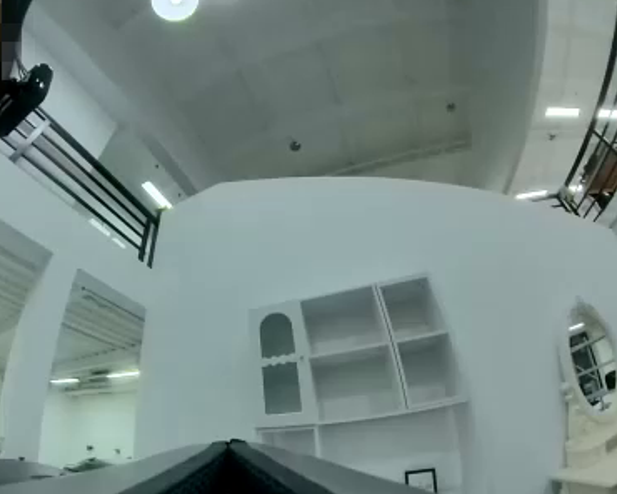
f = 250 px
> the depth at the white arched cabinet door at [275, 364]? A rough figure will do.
1.1 metres
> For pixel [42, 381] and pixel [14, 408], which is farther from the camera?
pixel [42, 381]
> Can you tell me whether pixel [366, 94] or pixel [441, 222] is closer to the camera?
pixel [441, 222]
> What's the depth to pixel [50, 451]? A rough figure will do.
2.3 metres
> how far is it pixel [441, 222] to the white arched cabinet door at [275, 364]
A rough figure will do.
1.5 metres
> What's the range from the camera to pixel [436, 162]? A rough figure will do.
5.5 metres
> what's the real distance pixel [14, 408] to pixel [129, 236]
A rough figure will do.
2.0 metres
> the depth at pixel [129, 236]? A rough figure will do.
2.3 metres
